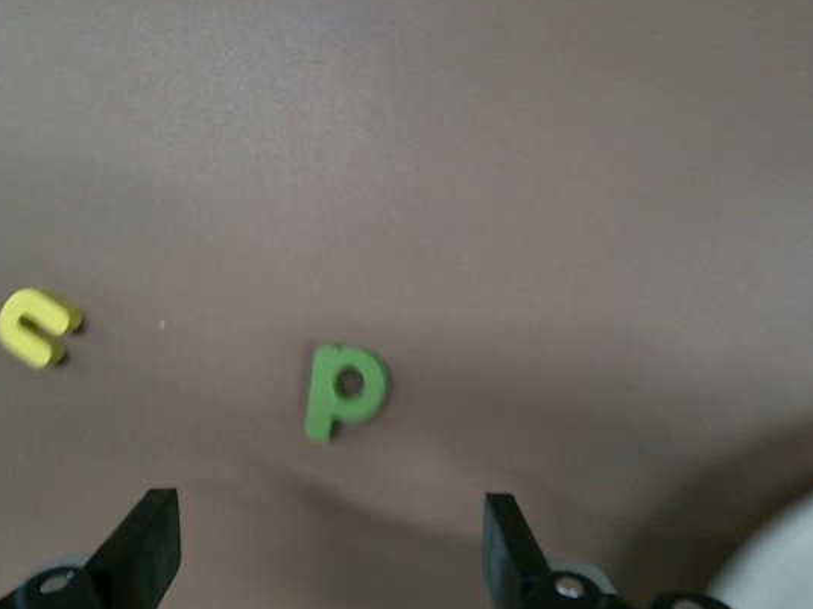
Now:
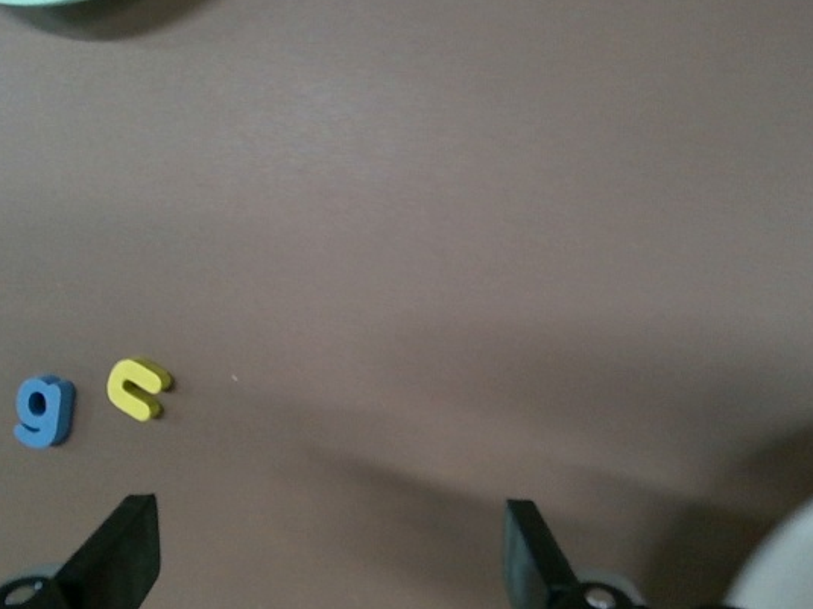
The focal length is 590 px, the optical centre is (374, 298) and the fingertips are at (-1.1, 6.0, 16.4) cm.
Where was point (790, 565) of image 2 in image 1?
[764, 584]
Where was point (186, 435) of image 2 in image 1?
[94, 389]
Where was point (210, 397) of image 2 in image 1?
[130, 343]
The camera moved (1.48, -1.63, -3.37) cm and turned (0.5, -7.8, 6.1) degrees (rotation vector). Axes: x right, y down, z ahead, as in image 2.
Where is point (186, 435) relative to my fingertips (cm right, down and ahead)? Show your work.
In image 1: (94, 389)
Lens distortion: small
Corrected for the turn = (94, 389) rotated by (-0.5, 7.8, -6.1) degrees = (197, 413)
Shift in y = 413 - 435 = -22 px
Pixels from centre = 413 - 298 = 115 px
Depth = (focal length × move down - pixels from centre × move ahead) / shift = (590 × (-1.63) - 115 × (-3.37)) / (-22) = (-961.7 - (-387.55)) / (-22) = -574.15 / (-22) = 26.1 cm
Right of the camera = (x - centre x) × depth / focal length = (186 - 374) × 26.1 / 590 = -8.3 cm
Down from the camera = (y - centre y) × depth / focal length = (435 - 298) × 26.1 / 590 = 6.1 cm
Offset = (right, down, depth) - fingertips = (-8.3, 6.1, 26.1) - (-1.1, 6.0, 16.4) = (-7.2, 0.1, 9.7) cm
Is that point where the fingertips would close? no
